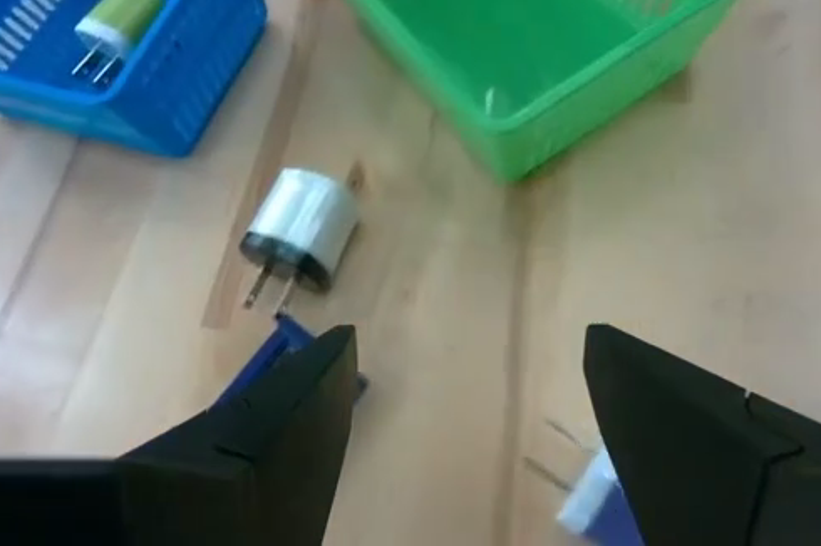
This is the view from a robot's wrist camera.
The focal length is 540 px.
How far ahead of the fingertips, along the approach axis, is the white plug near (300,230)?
7.5cm.
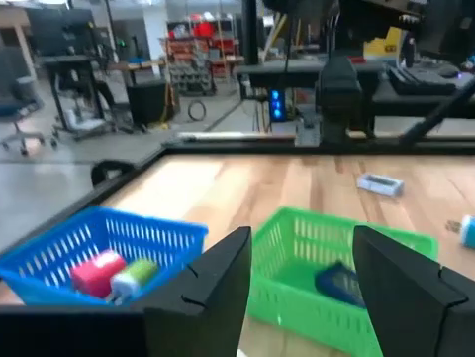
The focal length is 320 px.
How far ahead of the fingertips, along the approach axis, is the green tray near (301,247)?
19.7cm.
